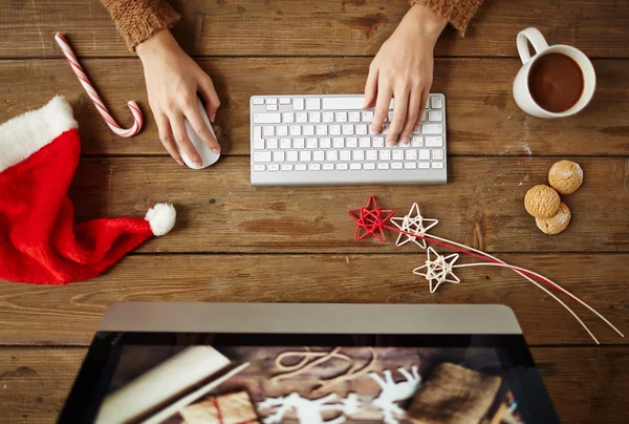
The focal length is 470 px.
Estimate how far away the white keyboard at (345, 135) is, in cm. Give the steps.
Edge pixels: (250, 140), (446, 138)
Actual size: about 30.2 cm
Size in the image = sqrt((446 - 250)^2 + (140 - 138)^2) = 196 px
Depth = focal length * actual size / size in the image = 470 * 30.2 / 196 = 72.4 cm
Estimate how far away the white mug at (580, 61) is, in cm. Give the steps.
Edge pixels: (537, 28), (537, 117)
Actual size: about 13.3 cm
Size in the image = 117 - 28 = 89 px
Depth = focal length * actual size / size in the image = 470 * 13.3 / 89 = 70.2 cm
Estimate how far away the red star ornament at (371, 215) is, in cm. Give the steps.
Edge pixels: (374, 195), (374, 237)
Actual size: about 6.5 cm
Size in the image = 237 - 195 = 42 px
Depth = focal length * actual size / size in the image = 470 * 6.5 / 42 = 72.7 cm
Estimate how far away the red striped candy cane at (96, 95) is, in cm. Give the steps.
Edge pixels: (60, 32), (130, 137)
Actual size: about 19.8 cm
Size in the image = sqrt((130 - 60)^2 + (137 - 32)^2) = 126 px
Depth = focal length * actual size / size in the image = 470 * 19.8 / 126 = 73.9 cm
